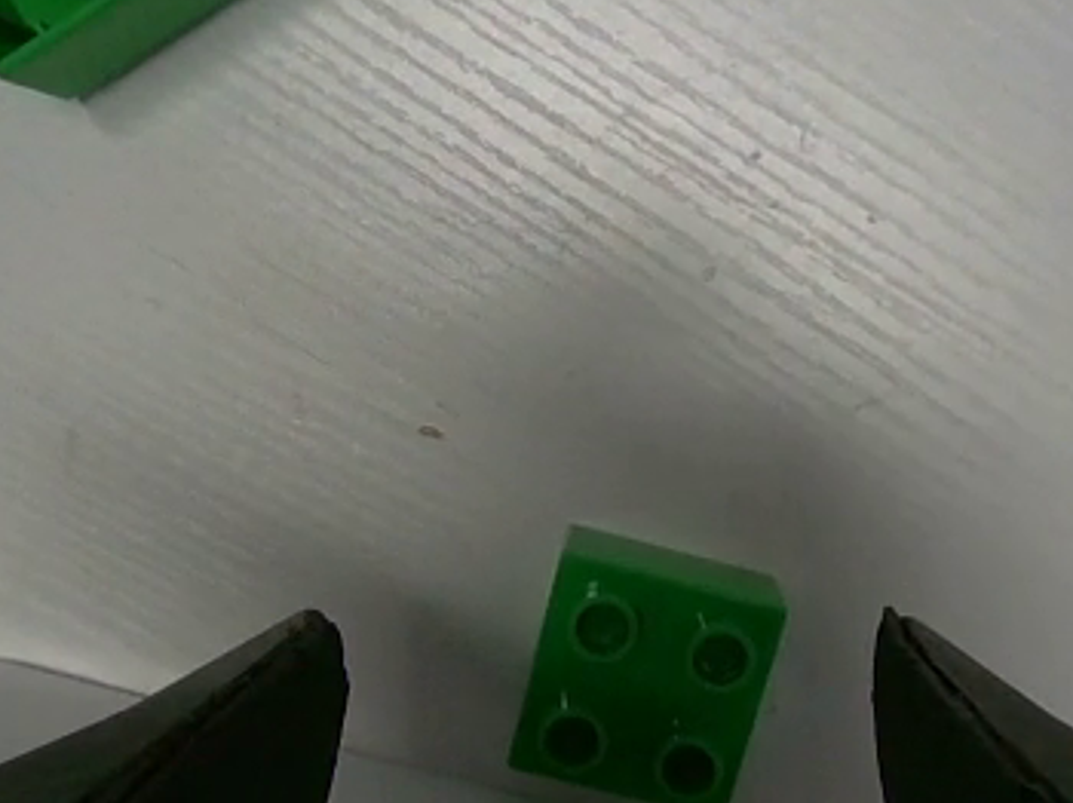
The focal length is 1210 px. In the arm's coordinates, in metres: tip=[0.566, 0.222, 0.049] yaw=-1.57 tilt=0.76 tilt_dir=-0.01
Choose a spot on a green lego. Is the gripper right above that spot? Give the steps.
Green lego: pixel (660, 642)
Going straight down, the gripper lands at: (608, 625)
Error right in the picture: about 0.007 m
Error up in the picture: about -0.002 m
Picture right, in the arm's axes = (cos(yaw), sin(yaw)) = (cos(-1.57), sin(-1.57)) = (0.001, -1.000)
Picture up, in the arm's axes = (-sin(yaw), cos(yaw)) = (1.000, 0.001)
Move = error right * picture right + error up * picture up = 0.007 * (0.001, -1.000) + (-0.002) * (1.000, 0.001) = (-0.002, -0.007) m
New position = tip + move = (0.566, 0.222) + (-0.002, -0.007) = (0.564, 0.215) m
Distance to move = sqrt((-0.002)^2 + (-0.007)^2) = 0.007 m
Lined up (within 0.02 m)? 0.007 < 0.02, so yes
